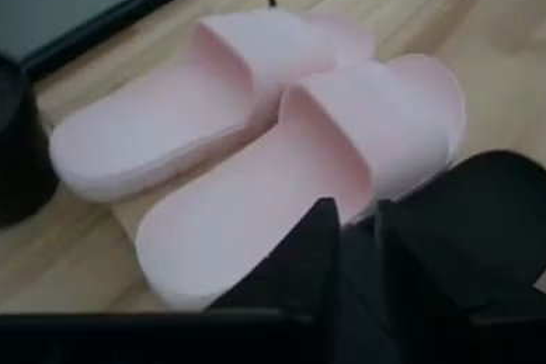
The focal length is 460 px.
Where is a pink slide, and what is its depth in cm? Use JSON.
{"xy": [362, 141], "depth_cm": 27.7}
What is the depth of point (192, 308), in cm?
25.1
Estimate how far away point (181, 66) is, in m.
0.334
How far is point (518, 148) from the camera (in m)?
0.406
